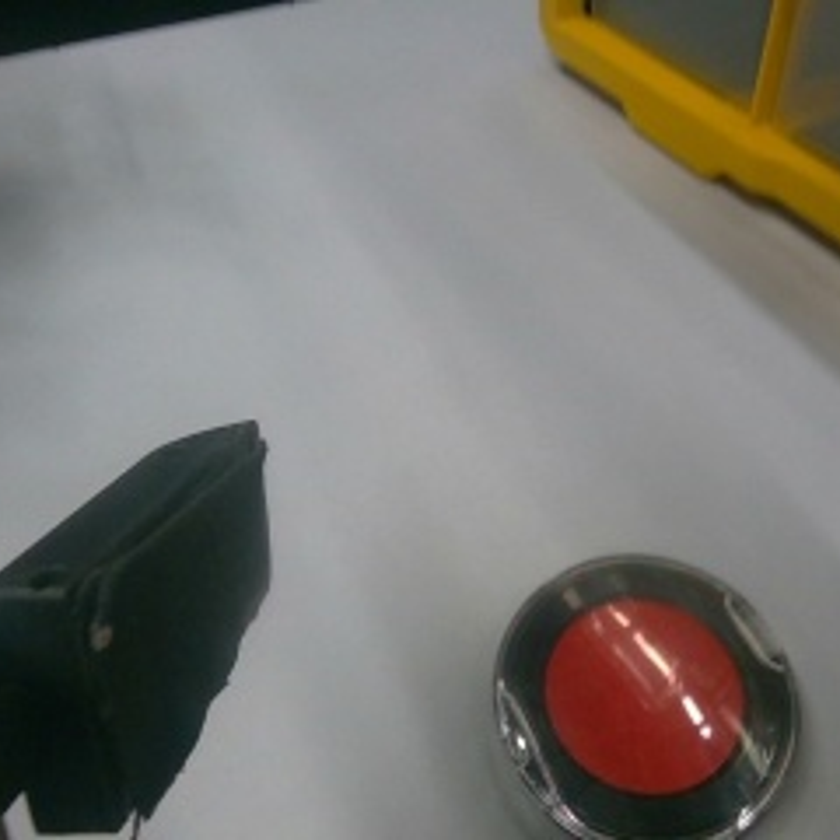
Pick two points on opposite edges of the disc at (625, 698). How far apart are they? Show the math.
Physical size ≈ 6.0 cm
Opposite edges: (495, 698), (792, 698)
Size in the image = 792 - 495 = 297 px
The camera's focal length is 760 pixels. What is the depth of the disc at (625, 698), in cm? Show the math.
Depth = focal length × physical size / size in the image = 760 × 6.0 / 297 = 15.4 cm
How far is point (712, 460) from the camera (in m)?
0.203
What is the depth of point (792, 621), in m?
0.172
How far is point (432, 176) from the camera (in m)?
0.300
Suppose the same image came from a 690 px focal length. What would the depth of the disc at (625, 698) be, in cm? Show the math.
Depth = focal length × physical size / size in the image = 690 × 6.0 / 297 = 13.9 cm
